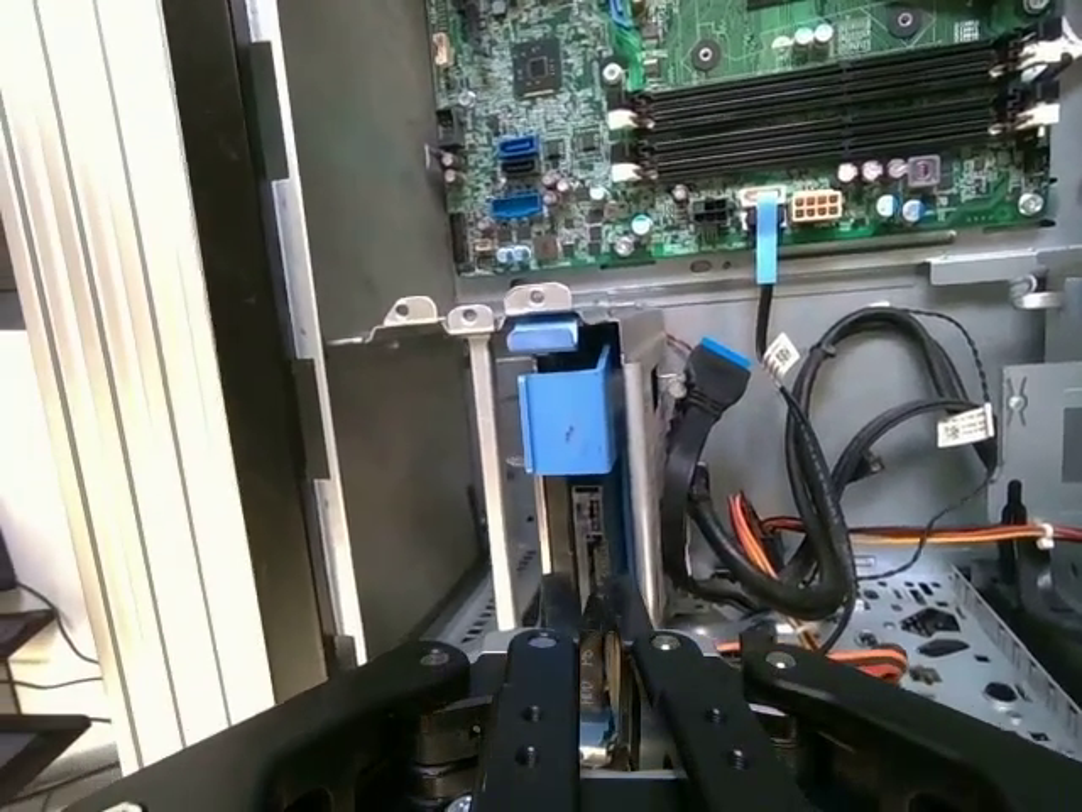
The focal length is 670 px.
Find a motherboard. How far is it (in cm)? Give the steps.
Location: (617, 134)
Opposite edges: (440, 137), (1045, 137)
Size in pixels = 1045 - 440 = 605 px
True size ~ 24.2 cm
Depth = focal length * true size / size in pixels = 670 * 24.2 / 605 = 26.8 cm
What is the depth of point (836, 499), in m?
0.26
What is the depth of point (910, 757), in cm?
8.4
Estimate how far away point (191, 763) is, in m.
0.08
